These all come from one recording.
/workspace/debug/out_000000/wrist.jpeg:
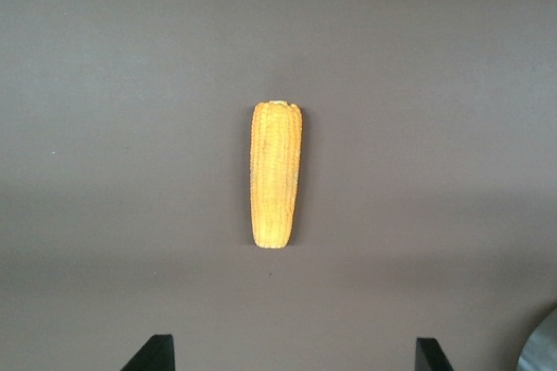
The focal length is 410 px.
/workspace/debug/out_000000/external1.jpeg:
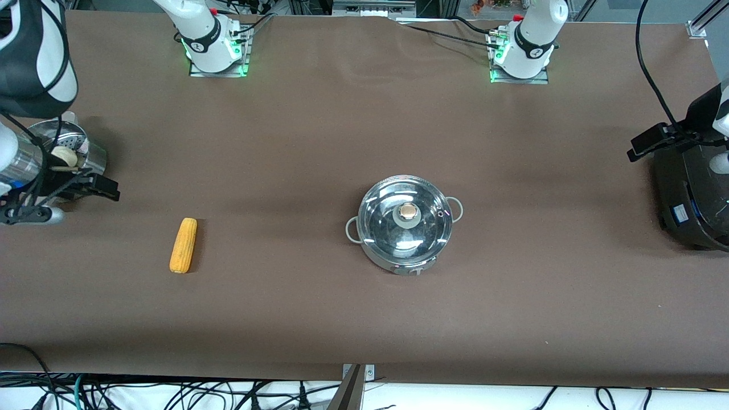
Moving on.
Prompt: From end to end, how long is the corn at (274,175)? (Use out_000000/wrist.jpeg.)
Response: 153 mm

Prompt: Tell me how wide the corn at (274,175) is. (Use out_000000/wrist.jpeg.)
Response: 50 mm

